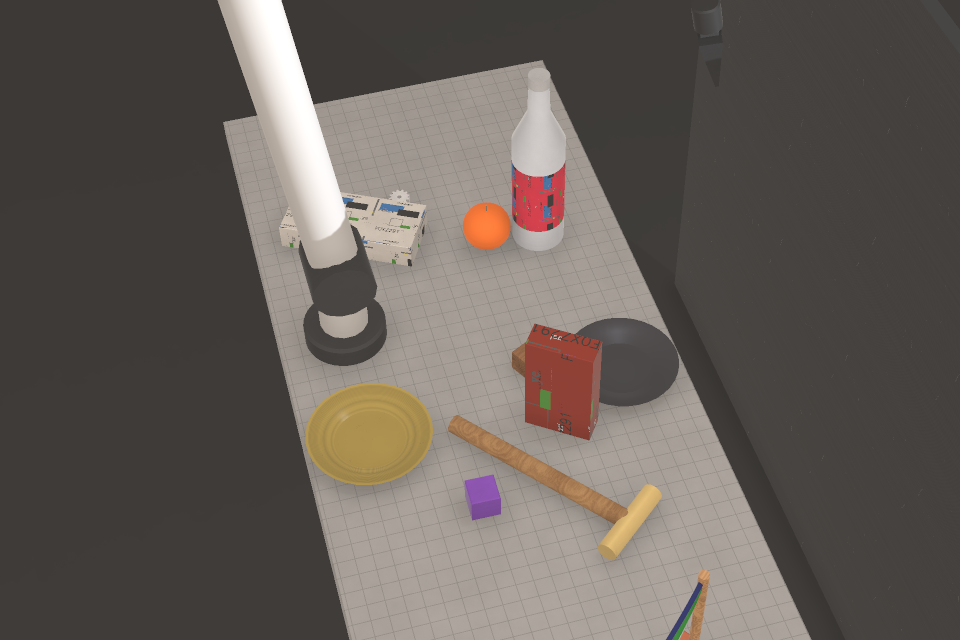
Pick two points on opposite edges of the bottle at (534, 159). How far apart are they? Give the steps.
Real span ≈ 7.2 cm
Edge pixels: (512, 159), (564, 159)
Span in pixels = 564 - 512 = 52 px
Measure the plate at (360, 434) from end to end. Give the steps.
Real span ≈ 16.8 cm
Edge pixels: (305, 434), (432, 434)
Span in pixels = 432 - 305 = 127 px
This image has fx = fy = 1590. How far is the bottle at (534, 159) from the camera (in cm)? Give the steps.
Depth = focal length * real span / span in pixels = 1590 * 7.2 / 52 = 220.2 cm
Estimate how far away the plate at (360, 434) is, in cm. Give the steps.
Depth = focal length * real span / span in pixels = 1590 * 16.8 / 127 = 210.3 cm
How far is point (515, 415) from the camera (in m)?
2.123
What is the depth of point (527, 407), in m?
2.088
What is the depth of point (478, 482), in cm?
200.6
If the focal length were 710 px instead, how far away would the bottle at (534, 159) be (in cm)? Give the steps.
Depth = focal length * real span / span in pixels = 710 * 7.2 / 52 = 98.3 cm
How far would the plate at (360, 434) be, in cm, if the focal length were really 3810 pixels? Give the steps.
Depth = focal length * real span / span in pixels = 3810 * 16.8 / 127 = 504.0 cm
